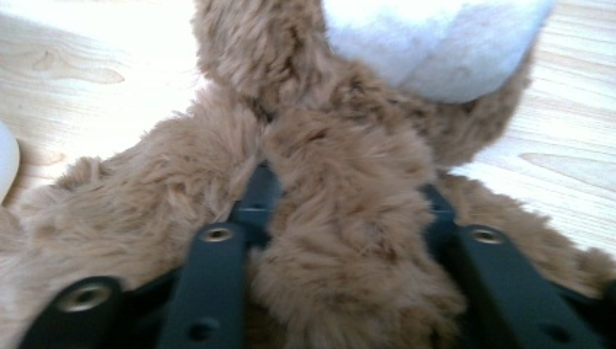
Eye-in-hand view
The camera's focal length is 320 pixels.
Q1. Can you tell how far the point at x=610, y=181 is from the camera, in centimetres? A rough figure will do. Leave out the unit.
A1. 17

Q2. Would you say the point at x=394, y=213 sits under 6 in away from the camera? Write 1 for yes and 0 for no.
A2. 1

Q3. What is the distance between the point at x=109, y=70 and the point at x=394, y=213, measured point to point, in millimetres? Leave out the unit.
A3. 209

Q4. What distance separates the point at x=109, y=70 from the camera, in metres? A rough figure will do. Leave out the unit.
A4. 0.20

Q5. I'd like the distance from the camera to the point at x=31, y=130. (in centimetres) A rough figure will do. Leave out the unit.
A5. 19

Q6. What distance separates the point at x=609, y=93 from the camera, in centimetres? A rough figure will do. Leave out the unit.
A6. 18

